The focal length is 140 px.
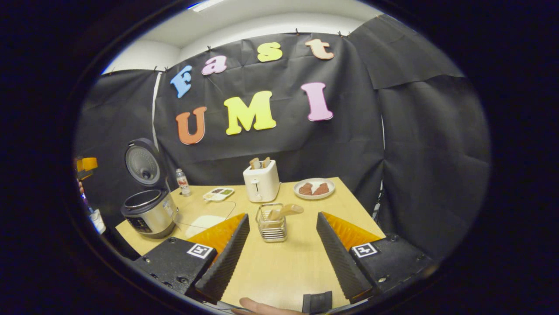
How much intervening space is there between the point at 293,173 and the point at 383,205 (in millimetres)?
802

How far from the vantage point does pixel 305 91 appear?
0.825 m

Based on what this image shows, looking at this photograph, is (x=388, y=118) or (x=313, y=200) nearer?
(x=313, y=200)

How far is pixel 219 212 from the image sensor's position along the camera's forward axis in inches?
21.26

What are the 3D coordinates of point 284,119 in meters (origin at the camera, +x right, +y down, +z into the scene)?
(0.021, -0.297, 0.878)

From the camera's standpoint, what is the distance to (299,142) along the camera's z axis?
2.886 ft

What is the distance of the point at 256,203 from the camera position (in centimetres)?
61.6

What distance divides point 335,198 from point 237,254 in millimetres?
547

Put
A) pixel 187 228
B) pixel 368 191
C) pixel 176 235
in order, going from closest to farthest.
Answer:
pixel 176 235 → pixel 187 228 → pixel 368 191

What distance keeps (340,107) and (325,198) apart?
26.00 inches

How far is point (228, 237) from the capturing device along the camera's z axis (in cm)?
9.7

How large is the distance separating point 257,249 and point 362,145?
88.8 centimetres

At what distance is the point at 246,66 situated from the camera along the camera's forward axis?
32.74 inches

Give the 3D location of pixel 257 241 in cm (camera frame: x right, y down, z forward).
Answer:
(-7.4, 28.0, 35.9)

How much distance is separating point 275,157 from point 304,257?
2.337 ft

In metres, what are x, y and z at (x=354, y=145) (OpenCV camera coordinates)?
(0.483, -0.107, 0.840)

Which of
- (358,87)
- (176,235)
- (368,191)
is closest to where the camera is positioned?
(176,235)

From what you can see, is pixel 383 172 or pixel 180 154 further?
pixel 180 154

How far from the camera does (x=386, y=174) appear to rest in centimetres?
78.8

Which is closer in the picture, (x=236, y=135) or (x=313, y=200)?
(x=313, y=200)

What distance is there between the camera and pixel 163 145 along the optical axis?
0.944 meters

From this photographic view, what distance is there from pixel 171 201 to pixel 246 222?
1.763 feet

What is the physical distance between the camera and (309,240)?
33.8 centimetres
